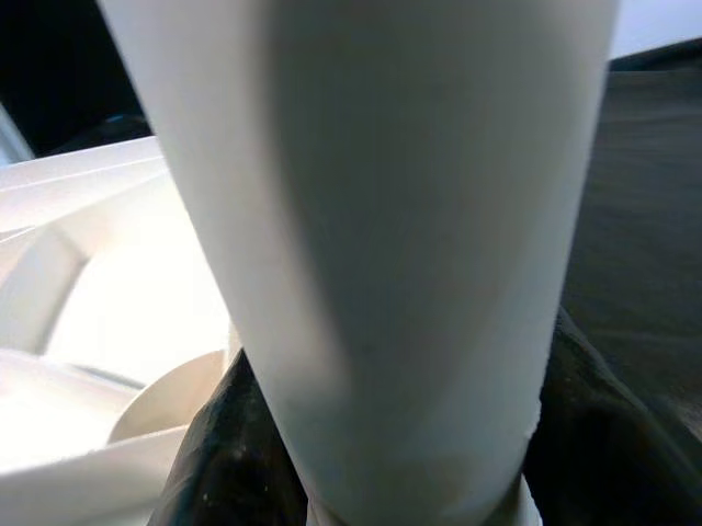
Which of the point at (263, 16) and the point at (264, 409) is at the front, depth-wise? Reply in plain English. The point at (263, 16) is closer.
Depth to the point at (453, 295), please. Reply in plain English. 54 millimeters.
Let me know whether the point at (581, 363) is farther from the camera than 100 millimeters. nope
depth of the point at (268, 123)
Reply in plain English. Close to 45 millimeters.
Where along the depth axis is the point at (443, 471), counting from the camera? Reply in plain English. About 56 millimeters from the camera.
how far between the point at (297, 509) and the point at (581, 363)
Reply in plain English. approx 45 millimeters
